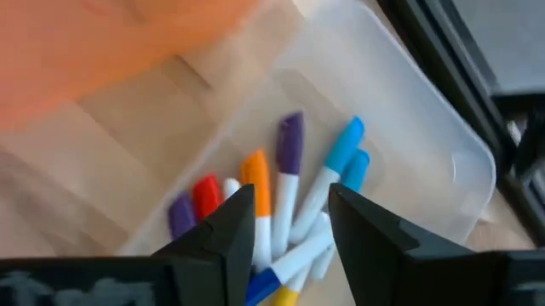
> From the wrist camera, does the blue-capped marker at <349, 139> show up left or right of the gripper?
right
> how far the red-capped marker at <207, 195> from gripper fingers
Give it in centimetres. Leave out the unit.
6.3
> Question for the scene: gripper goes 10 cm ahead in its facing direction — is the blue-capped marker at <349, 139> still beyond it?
no
